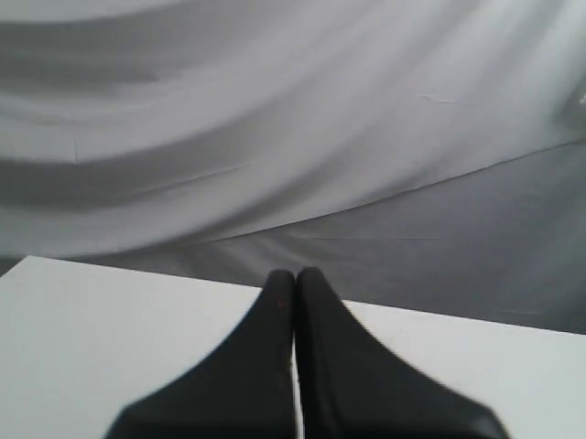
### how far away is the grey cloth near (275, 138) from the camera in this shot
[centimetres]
112.8 cm

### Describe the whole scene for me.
A plain white tabletop fills the lower part of the view, with a draped grey cloth hanging behind it. A dark, blurry pointed shape, probably part of the gripper, sticks up from the bottom edge. Nothing else is on the visible part of the table.

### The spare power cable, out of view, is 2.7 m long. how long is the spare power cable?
2.7 m

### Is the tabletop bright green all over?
No, it's white.

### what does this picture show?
A bare white surface in front of a hanging grey fabric backdrop, with a dark pointed shape rising from the bottom of the frame.

